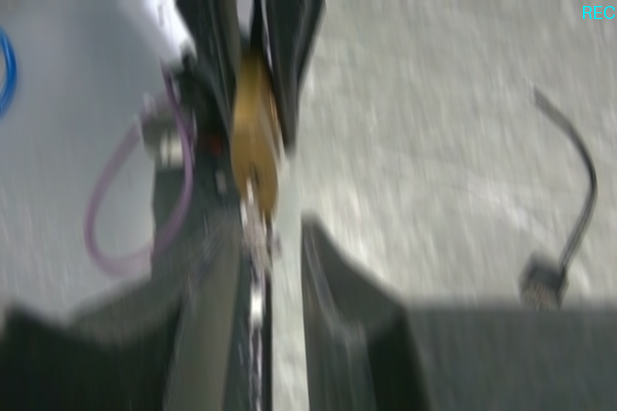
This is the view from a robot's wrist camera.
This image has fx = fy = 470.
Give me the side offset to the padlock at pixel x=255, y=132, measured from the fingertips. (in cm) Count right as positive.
-0.5
